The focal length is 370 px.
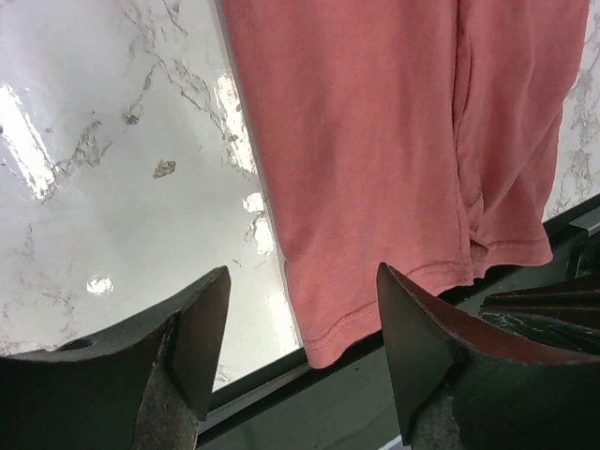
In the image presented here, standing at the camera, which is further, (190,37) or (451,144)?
(451,144)

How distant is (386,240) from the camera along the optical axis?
23.8 cm

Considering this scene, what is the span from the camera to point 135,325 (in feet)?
0.28

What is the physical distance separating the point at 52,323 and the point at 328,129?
0.531 feet

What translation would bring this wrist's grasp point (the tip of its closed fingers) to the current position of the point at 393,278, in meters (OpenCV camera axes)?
(0.031, -0.001, -0.028)

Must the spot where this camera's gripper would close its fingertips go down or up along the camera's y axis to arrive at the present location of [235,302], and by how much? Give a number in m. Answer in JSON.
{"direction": "down", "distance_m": 0.024}

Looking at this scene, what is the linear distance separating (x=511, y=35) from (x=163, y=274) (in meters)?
0.25

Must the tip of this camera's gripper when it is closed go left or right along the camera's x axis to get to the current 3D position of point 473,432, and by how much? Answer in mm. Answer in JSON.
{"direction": "right", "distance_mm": 33}

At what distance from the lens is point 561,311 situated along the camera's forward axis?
0.20 m

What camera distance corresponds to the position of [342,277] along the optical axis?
0.23m

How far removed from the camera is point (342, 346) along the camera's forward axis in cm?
24.4

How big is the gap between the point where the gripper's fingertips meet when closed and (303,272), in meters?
0.07

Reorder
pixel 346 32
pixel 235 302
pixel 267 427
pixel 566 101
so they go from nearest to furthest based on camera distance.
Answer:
pixel 346 32, pixel 235 302, pixel 267 427, pixel 566 101

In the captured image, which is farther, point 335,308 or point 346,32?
point 335,308

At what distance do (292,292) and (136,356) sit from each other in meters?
0.15

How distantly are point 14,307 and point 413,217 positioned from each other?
21.7cm

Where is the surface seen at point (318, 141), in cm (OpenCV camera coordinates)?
(0.7, -4.5, 19.4)

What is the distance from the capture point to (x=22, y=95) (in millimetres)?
133

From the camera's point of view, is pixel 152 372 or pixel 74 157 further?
pixel 74 157

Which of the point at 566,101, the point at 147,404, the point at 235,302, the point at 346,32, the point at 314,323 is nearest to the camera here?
the point at 147,404

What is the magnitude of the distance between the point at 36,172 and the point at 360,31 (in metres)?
0.16

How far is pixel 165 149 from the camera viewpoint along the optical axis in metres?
0.16

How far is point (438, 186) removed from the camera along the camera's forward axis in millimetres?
234

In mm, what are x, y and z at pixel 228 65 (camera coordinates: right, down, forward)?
(-34, -71, 162)

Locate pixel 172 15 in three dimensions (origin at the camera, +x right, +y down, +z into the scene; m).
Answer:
(-0.053, -0.084, 0.145)

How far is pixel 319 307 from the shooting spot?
0.23 metres
